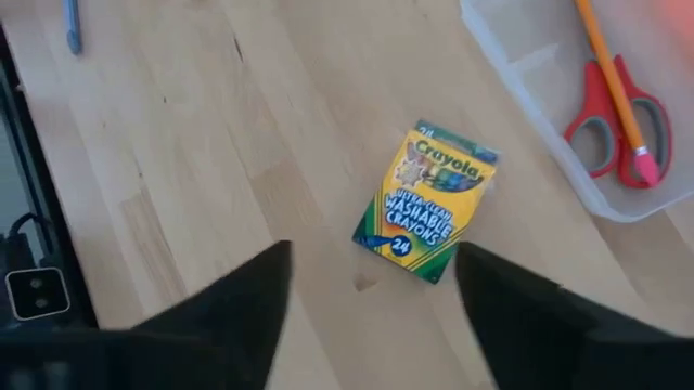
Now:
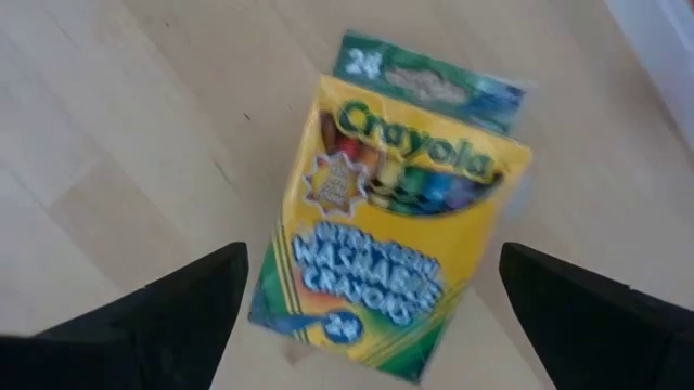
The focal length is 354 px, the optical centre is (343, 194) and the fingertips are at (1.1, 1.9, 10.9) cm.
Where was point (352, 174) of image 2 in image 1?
[418, 169]
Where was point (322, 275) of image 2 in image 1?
[396, 215]
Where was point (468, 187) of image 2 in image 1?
[467, 181]
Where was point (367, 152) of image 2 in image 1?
[425, 161]
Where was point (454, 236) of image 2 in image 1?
[460, 202]
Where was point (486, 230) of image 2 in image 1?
[475, 201]
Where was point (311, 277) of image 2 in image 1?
[390, 216]
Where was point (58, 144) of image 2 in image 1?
[269, 148]
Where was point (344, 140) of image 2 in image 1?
[416, 155]
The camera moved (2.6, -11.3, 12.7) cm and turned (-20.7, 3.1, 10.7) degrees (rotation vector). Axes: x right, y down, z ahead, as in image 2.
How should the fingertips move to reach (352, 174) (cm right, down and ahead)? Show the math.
Same point in image 1: (418, 169)
Lens distortion: small
Without the rotation = (418, 169) rotated by (20.7, -3.1, -10.7) degrees = (386, 19)
Parallax in y = 19 − 174 = -155 px
Pixels from centre = 19 − 194 = -175 px
Depth = (focal length × move down − pixels from centre × move ahead) / parallax = (354 × (-11.3) − (-175) × 12.7) / (-155) = (-4000.2 − (-2222.5)) / (-155) = -1777.7 / (-155) = 11.5 cm
Right of the camera = (x − centre x) × depth / focal length = (352 − 343) × 11.5 / 354 = 0.3 cm
Down from the camera = (y − centre y) × depth / focal length = (174 − 194) × 11.5 / 354 = -0.6 cm
Offset = (right, down, depth) − fingertips = (0.3, -0.6, 11.5) − (1.1, 1.9, 10.9) = (-0.8, -2.5, 0.6) cm
If I closed now, would that point be between the fingertips? no
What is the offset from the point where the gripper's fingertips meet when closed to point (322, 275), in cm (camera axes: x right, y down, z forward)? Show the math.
Same point in image 1: (396, 215)
Lens distortion: small
Without the rotation = (396, 215) rotated by (20.7, -3.1, -10.7) degrees = (369, 76)
Parallax in y = 76 − 275 = -199 px
Pixels from centre = 76 − 194 = -118 px
Depth = (focal length × move down − pixels from centre × move ahead) / parallax = (354 × (-11.3) − (-118) × 12.7) / (-199) = (-4000.2 − (-1498.6)) / (-199) = -2501.6 / (-199) = 12.6 cm
Right of the camera = (x − centre x) × depth / focal length = (322 − 343) × 12.6 / 354 = -0.7 cm
Down from the camera = (y − centre y) × depth / focal length = (275 − 194) × 12.6 / 354 = 2.9 cm
Offset = (right, down, depth) − fingertips = (-0.7, 2.9, 12.6) − (1.1, 1.9, 10.9) = (-1.8, 1.0, 1.7) cm
If I closed now, would that point be between the fingertips? maybe
